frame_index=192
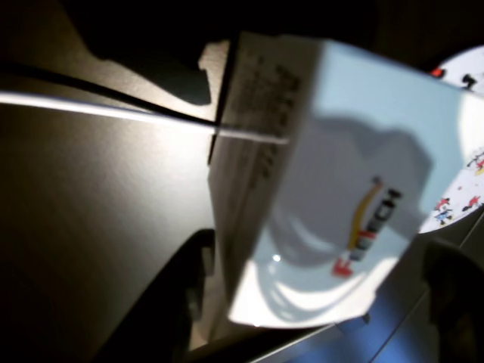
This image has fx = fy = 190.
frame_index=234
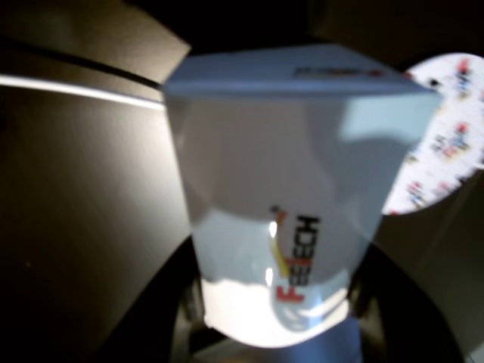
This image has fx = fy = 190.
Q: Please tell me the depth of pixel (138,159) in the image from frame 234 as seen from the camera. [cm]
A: 14.4 cm
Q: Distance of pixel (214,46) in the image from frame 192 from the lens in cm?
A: 9.6 cm
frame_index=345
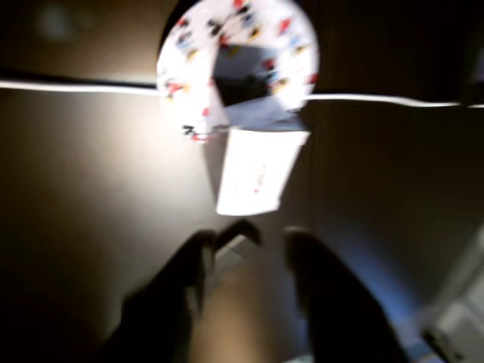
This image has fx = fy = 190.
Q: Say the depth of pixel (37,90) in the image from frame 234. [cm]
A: 12.9 cm
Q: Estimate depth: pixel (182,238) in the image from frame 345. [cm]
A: 24.8 cm
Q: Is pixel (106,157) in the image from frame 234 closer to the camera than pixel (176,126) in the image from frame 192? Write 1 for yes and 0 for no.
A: 0
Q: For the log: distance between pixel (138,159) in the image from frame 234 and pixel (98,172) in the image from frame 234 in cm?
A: 3.8 cm
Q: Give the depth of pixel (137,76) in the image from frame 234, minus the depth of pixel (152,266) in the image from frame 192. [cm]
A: -3.9 cm
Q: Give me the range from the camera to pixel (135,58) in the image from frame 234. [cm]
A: 11.7 cm
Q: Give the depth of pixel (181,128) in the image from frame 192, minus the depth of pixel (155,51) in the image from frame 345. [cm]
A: -5.2 cm
